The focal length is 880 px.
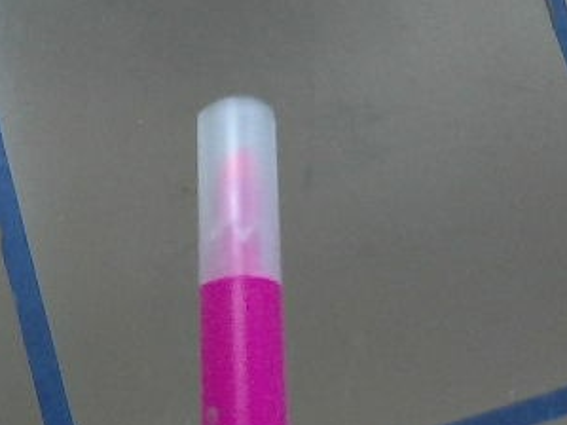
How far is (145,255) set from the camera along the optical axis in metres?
0.323

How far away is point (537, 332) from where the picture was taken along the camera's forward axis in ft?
1.148

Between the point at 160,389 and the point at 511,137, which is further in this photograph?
the point at 511,137

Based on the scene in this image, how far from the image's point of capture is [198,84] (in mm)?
343

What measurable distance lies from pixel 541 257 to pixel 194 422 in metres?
0.151

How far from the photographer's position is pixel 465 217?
0.355 metres

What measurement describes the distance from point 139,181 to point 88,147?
0.076 ft

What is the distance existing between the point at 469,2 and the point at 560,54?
0.141 ft

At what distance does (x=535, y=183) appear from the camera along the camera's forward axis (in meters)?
0.365

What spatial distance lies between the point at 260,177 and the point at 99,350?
0.535 ft

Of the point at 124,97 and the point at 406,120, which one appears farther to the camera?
the point at 406,120

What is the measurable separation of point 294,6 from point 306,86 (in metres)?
0.034

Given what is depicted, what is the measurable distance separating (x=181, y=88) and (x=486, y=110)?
0.124 metres

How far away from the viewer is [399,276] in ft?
1.125

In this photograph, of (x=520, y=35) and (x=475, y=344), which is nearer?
(x=475, y=344)

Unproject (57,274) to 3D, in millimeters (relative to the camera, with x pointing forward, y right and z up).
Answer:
(314, -82, -22)

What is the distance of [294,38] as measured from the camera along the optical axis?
0.357 metres

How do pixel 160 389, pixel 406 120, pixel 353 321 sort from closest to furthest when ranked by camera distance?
pixel 160 389
pixel 353 321
pixel 406 120

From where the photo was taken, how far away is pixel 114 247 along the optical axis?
321 mm

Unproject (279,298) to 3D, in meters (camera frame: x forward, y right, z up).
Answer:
(0.165, -0.001, -0.016)

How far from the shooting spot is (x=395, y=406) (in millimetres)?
330

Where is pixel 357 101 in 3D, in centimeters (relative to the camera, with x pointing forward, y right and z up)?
(35.6, 2.9, 4.4)

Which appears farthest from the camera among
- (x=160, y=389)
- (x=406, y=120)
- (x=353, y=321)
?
(x=406, y=120)
